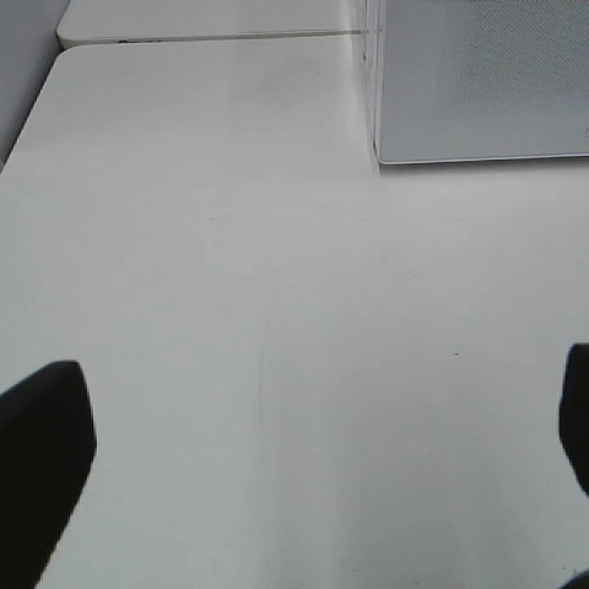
[request] How far should the hand move laterally to line up with the microwave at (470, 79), in m?
[reply] right by 0.118
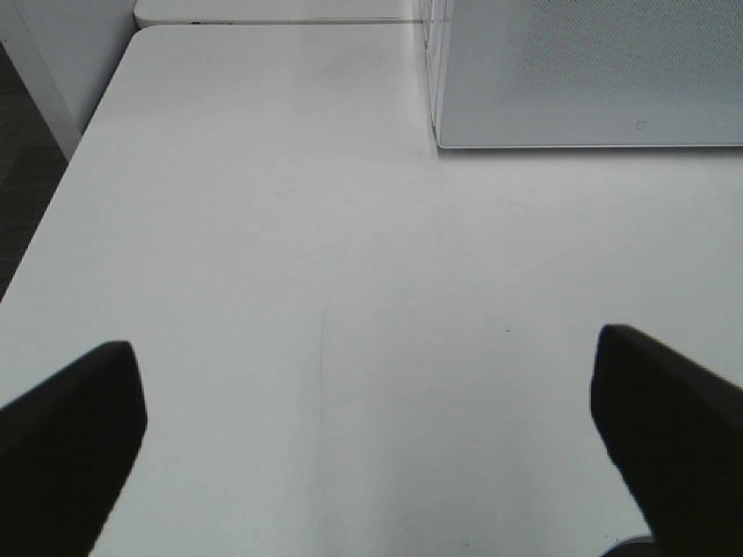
[request] How far should the hand move laterally to line up with the microwave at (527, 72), in m?
[reply] right by 0.134
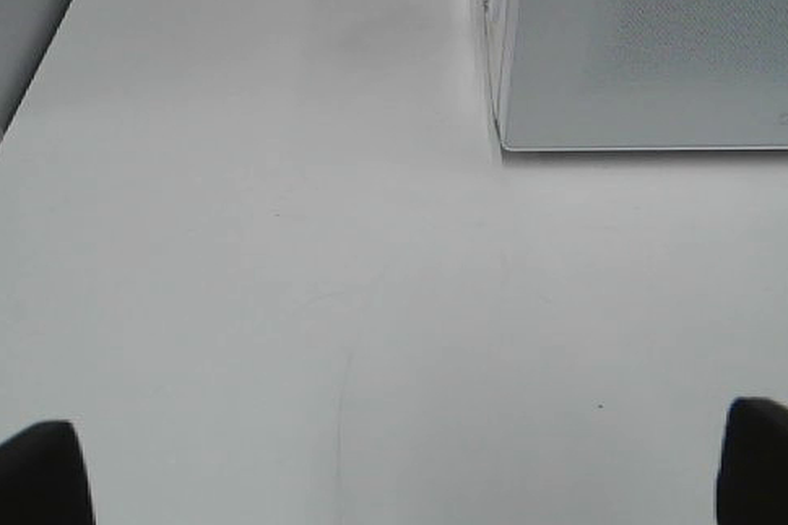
[request] How far should the hand move laterally to line up with the microwave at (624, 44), in m?
[reply] right by 0.132
